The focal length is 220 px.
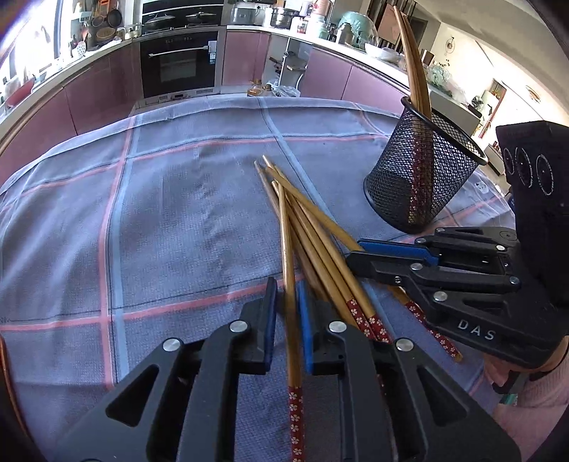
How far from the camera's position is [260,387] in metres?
0.09

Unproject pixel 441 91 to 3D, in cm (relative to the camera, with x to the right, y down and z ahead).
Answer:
(76.5, -68.5, 70.8)

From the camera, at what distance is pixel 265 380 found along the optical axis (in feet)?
0.30

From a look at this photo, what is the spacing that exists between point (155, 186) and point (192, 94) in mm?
2256

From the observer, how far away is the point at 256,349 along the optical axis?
69mm

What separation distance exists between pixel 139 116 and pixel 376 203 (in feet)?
0.93

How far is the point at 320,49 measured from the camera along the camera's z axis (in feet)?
2.90

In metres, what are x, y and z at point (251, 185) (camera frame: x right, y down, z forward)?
(-0.027, -0.035, 0.170)

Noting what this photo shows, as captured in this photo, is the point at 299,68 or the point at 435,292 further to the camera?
the point at 299,68

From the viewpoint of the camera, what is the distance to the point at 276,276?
0.13 meters

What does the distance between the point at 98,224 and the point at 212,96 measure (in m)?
2.27

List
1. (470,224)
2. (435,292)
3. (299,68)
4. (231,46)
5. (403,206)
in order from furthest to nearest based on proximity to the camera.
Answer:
(231,46)
(299,68)
(470,224)
(403,206)
(435,292)

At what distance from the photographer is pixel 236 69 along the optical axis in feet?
5.62

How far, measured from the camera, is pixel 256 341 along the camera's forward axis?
0.07 m

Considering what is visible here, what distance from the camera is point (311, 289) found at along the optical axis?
4.97 inches

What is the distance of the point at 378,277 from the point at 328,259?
0.113 ft

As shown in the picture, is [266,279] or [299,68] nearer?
[266,279]
